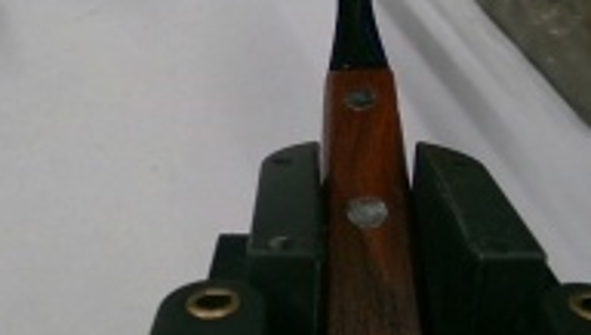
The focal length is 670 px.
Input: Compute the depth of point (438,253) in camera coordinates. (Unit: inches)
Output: 3.3
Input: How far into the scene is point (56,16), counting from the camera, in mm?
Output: 262
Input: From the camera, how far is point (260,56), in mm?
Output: 241
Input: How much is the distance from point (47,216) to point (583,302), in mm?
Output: 181
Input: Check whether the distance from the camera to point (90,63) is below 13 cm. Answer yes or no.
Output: No
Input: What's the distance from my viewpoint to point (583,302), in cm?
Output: 6.8
